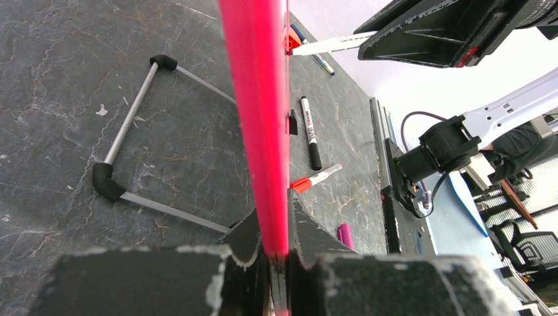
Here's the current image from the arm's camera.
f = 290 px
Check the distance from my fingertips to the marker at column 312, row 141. 9.7 in.
